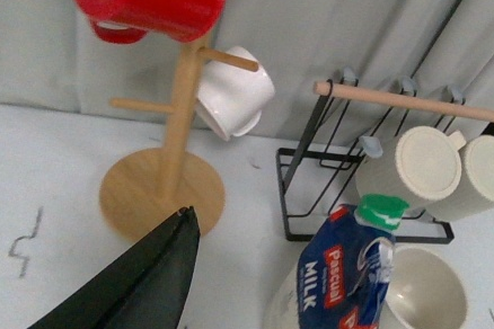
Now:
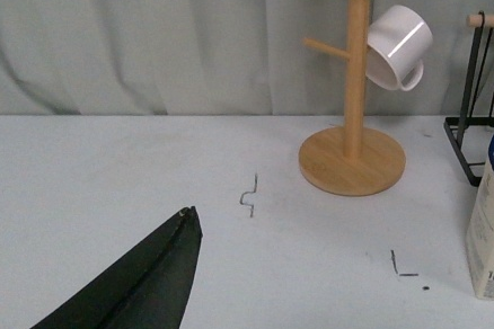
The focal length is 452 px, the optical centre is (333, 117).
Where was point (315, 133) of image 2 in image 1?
[128, 155]
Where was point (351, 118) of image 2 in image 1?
[167, 166]
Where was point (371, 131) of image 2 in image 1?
[194, 159]
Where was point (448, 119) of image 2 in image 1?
[281, 151]
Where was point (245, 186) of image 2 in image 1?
[21, 227]
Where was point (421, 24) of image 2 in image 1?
[262, 82]
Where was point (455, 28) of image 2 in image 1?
[305, 71]
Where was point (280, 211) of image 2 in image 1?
[62, 267]
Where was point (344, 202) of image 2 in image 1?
hidden
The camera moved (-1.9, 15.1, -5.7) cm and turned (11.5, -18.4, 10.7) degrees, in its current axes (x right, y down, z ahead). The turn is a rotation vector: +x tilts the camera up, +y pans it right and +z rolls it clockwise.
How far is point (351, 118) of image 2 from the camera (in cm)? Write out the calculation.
Match in image 1: (167, 166)
Lens distortion: small
Without the rotation = (167, 166) rotated by (-11.5, 18.4, -10.7) degrees = (335, 272)
Disparity in y = 272 − 118 = 154 px
Pixels from centre = 272 − 117 = 155 px
Depth = (focal length × move down − pixels from centre × move ahead) ÷ disparity = (452 × 15.1 − 155 × (-5.7)) ÷ 154 = (6825.2 − (-883.5)) ÷ 154 = 7708.7 ÷ 154 = 50.1 cm
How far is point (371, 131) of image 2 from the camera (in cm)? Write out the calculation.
Match in image 1: (194, 159)
Lens distortion: small
Without the rotation = (194, 159) rotated by (-11.5, 18.4, -10.7) degrees = (359, 262)
Disparity in y = 262 − 131 = 131 px
Pixels from centre = 262 − 117 = 145 px
Depth = (focal length × move down − pixels from centre × move ahead) ÷ disparity = (452 × 15.1 − 145 × (-5.7)) ÷ 131 = (6825.2 − (-826.5)) ÷ 131 = 7651.7 ÷ 131 = 58.4 cm
